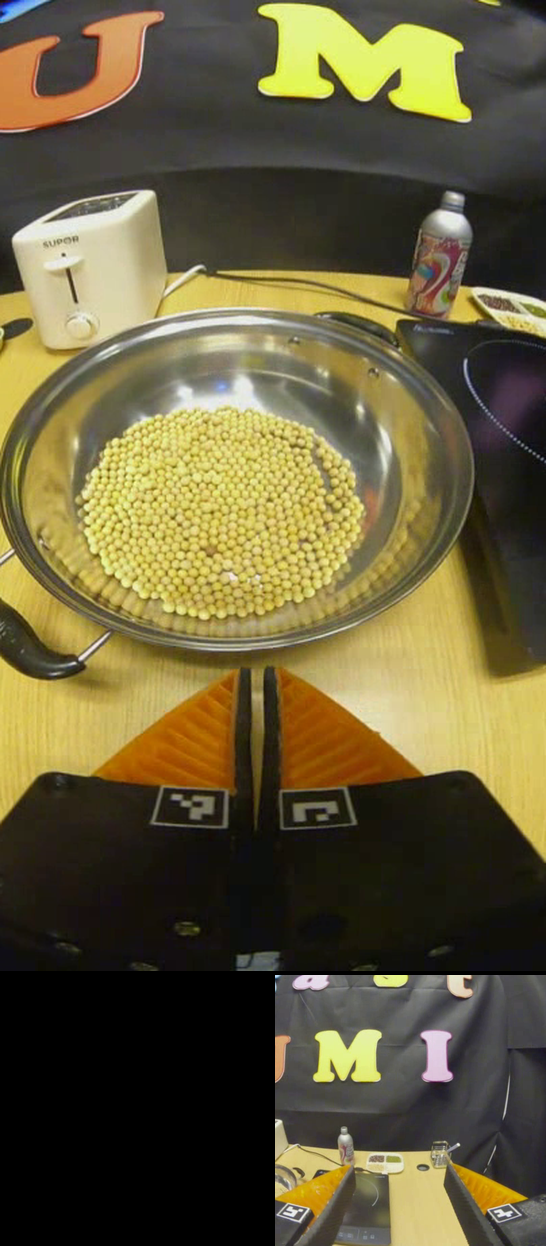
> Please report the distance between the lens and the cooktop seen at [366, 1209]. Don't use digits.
Forty-four centimetres
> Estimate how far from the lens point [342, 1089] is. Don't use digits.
Eighty-four centimetres
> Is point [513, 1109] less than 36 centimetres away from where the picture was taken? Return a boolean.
False
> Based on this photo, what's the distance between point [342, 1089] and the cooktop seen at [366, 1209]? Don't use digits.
Sixty-three centimetres
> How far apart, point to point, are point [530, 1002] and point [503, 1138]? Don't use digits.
Eighty-six centimetres
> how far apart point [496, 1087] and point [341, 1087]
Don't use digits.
Eighty centimetres
